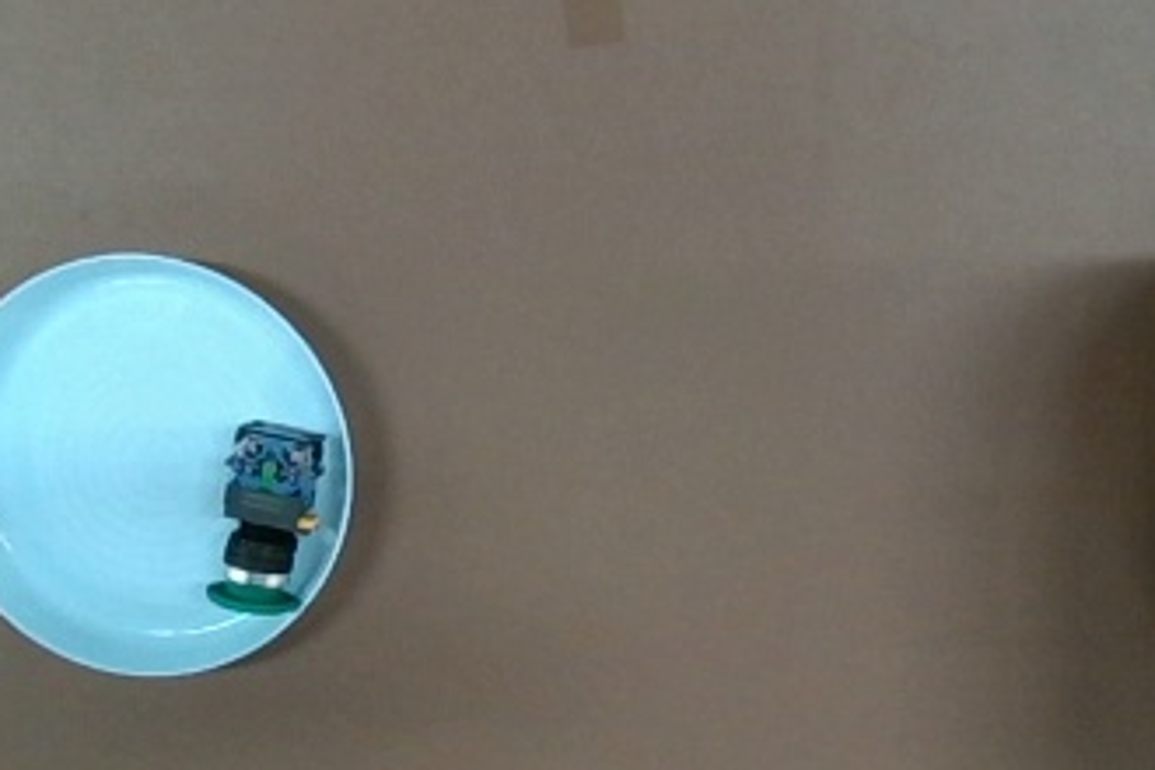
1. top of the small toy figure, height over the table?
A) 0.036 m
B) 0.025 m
A
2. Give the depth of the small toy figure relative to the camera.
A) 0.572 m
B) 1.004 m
A
